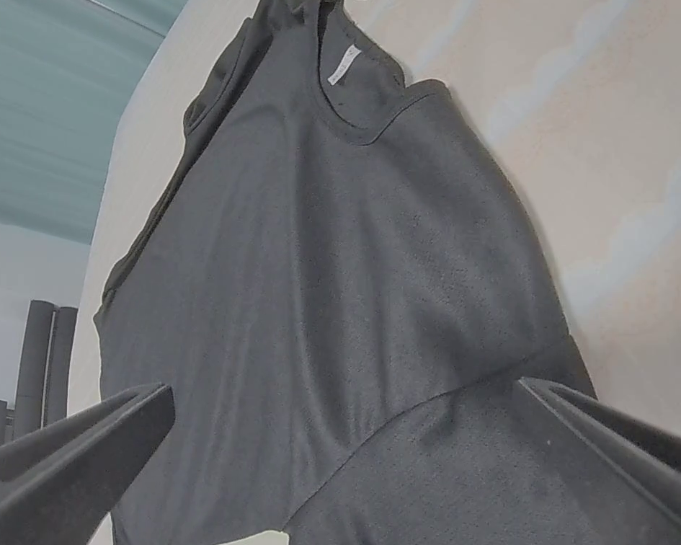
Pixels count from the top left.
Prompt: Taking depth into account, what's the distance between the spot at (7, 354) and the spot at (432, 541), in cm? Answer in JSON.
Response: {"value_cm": 253.2}

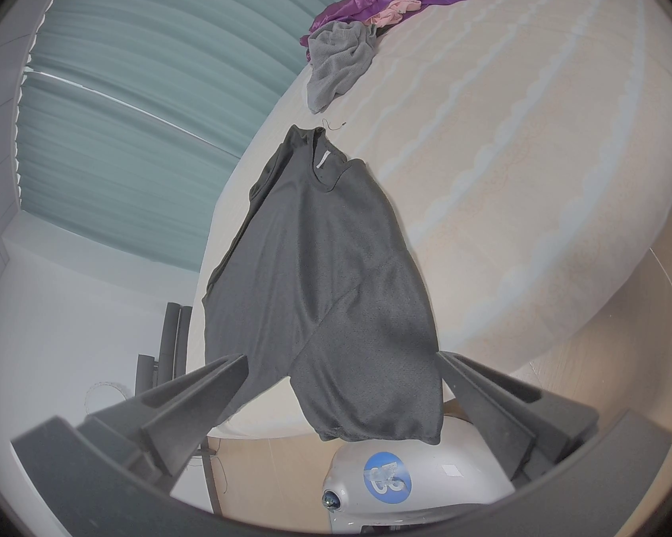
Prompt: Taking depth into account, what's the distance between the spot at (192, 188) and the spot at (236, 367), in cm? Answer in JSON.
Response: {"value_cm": 208.9}

